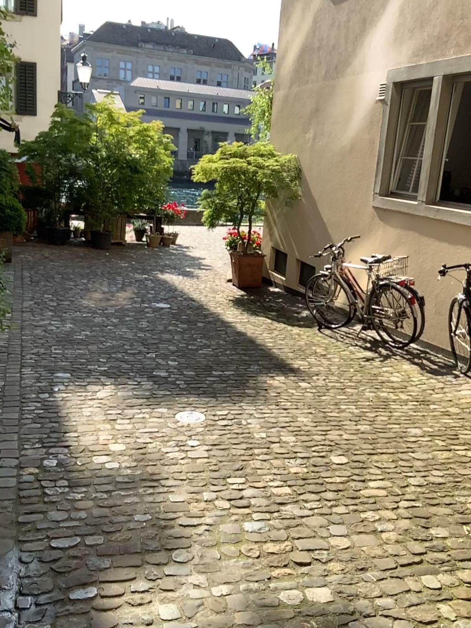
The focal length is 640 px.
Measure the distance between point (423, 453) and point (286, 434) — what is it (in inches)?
31.7

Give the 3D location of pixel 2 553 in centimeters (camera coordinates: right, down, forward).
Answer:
(-89, 92, 247)

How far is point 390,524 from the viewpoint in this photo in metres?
2.88

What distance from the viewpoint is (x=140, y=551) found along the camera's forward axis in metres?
2.54

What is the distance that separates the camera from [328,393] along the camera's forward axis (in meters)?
4.72

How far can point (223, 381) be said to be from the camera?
4940 mm

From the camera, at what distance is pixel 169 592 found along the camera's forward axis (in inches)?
90.8

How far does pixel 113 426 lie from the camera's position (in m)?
3.81

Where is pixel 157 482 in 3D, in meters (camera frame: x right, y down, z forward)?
(-0.37, 0.82, 3.12)

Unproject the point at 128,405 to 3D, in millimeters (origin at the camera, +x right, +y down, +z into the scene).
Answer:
(-701, 598, 4202)

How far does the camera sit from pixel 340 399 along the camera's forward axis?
4593 mm

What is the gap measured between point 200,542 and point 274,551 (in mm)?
306

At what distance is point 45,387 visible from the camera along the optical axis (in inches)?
174

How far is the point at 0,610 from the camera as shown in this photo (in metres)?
2.17

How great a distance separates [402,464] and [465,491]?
375mm

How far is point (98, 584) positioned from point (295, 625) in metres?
0.71
